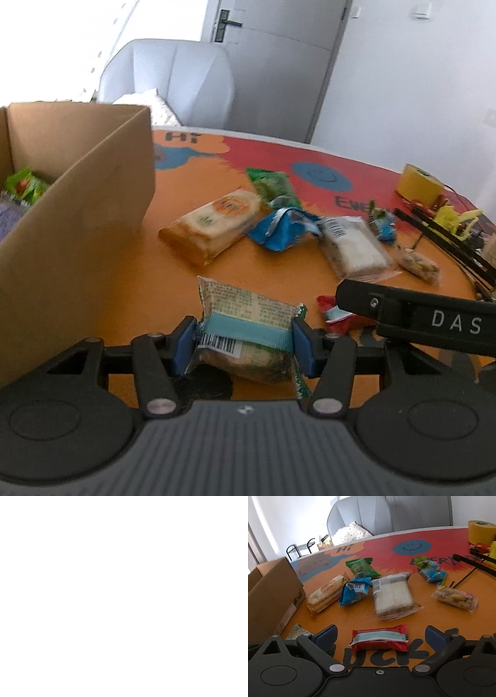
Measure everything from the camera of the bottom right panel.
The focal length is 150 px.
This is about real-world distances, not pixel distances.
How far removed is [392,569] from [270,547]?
303.2cm

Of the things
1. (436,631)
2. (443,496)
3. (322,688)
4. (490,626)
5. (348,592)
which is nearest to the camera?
(322,688)

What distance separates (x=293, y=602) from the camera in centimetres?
25.3

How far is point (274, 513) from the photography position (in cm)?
176.3

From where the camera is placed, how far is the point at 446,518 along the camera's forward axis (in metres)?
1.493

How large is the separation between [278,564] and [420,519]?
182.6cm

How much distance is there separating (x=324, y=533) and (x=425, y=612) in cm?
192.3

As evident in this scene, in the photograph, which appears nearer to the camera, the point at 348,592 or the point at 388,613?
the point at 388,613

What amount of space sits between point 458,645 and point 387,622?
0.408 feet

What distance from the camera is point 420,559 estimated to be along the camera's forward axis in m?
0.222

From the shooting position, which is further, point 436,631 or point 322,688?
point 436,631

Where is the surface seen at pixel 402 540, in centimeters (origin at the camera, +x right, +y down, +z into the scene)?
(8.3, -15.4, 37.4)

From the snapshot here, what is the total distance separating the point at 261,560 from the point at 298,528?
114.8 centimetres

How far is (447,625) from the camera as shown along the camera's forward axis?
0.160 metres

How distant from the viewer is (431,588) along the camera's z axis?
0.212 metres

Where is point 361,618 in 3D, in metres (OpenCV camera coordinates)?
(-0.016, 0.032, 0.210)

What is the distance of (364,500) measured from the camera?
33.66 inches

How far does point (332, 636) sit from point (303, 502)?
7.429 feet

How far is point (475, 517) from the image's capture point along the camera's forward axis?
2.766 feet

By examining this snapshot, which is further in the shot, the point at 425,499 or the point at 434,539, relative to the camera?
the point at 425,499

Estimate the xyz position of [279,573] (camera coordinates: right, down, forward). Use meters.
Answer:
(-0.168, -0.040, 0.222)

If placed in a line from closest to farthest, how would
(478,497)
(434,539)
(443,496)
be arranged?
(434,539) → (478,497) → (443,496)

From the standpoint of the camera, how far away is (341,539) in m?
0.887
